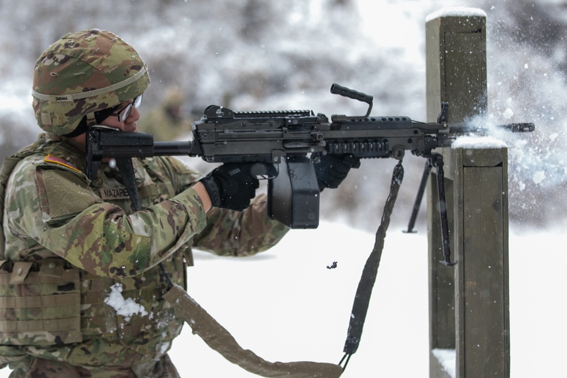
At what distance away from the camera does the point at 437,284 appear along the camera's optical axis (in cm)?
266

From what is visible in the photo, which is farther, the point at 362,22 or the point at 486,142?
the point at 362,22

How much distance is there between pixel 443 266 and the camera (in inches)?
103

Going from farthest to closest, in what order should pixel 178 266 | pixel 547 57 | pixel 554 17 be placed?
pixel 554 17 → pixel 547 57 → pixel 178 266

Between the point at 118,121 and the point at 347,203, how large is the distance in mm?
6618

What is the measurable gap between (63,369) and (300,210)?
1014 millimetres

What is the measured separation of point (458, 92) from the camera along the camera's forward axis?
7.63 ft

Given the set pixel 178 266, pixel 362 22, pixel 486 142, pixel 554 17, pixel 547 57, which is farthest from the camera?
pixel 362 22

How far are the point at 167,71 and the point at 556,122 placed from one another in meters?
8.53

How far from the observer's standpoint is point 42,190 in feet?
6.78

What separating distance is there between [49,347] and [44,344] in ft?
0.08

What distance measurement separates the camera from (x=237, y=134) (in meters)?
2.33

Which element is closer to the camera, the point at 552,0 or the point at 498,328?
the point at 498,328

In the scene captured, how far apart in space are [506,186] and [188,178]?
127 cm

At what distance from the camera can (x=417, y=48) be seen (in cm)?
1046

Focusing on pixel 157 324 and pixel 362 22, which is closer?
pixel 157 324

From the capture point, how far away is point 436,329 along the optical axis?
8.91 feet

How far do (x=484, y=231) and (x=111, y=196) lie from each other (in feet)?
4.30

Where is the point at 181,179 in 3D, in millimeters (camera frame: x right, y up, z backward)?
(-425, 39, -2691)

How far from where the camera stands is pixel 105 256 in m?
2.00

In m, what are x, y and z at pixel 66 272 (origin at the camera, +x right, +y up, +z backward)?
(-0.76, -0.29, -2.25)

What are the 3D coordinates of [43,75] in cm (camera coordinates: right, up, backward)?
(-83, 39, -222)

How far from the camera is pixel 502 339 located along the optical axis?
2150 millimetres
